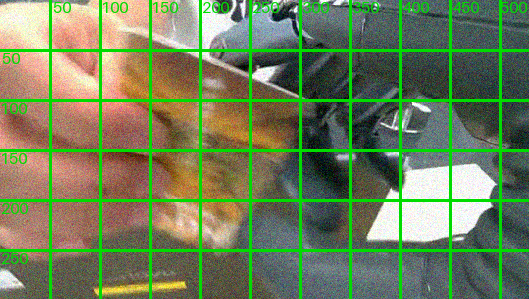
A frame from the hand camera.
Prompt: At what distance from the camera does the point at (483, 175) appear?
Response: 0.585m

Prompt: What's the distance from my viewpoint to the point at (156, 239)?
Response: 0.248m

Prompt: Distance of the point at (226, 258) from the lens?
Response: 0.279m

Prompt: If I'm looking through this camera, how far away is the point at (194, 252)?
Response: 0.266m

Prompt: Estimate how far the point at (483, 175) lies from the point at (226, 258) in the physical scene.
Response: 0.484m

